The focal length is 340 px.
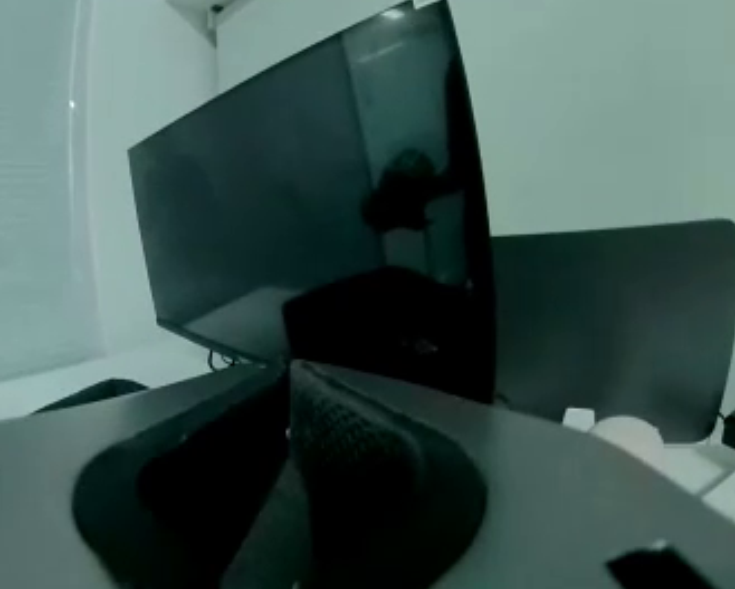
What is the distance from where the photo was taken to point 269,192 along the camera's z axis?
1.096ft

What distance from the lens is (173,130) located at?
398 millimetres

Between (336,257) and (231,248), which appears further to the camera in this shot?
(231,248)

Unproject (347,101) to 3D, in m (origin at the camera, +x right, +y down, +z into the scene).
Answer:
(-0.012, -0.160, 0.251)

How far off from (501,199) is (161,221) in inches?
22.46

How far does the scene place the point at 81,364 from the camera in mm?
653

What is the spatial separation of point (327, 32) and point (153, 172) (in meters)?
0.493

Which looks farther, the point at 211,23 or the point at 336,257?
the point at 211,23

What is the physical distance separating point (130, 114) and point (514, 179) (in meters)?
0.899

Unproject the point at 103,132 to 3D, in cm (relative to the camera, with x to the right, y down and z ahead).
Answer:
(-64.4, -37.1, 59.8)

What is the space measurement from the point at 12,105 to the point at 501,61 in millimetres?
1036

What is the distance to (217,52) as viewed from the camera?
766 millimetres

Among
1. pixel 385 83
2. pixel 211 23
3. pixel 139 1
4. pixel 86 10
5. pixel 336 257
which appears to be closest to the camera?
pixel 385 83

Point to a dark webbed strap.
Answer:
[249, 585]

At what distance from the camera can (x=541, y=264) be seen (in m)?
0.362

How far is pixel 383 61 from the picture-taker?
0.224 m

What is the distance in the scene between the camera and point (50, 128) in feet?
1.649

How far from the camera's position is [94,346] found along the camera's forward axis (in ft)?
2.257
